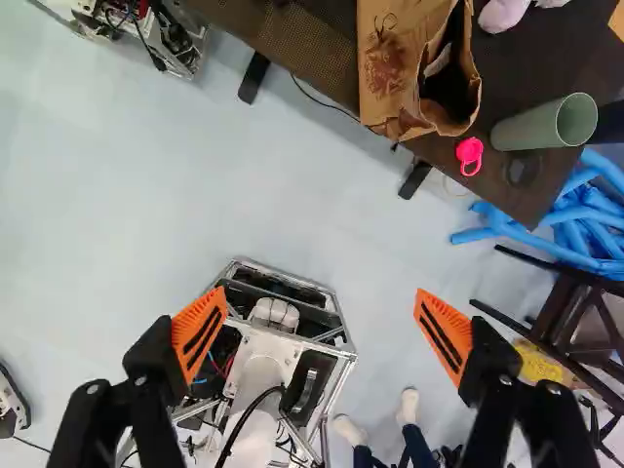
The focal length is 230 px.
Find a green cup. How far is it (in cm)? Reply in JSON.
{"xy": [540, 127], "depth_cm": 42.4}
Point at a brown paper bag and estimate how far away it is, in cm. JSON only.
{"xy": [423, 29], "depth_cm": 33.8}
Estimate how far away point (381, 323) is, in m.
1.408
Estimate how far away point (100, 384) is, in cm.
10.1
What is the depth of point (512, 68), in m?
0.523
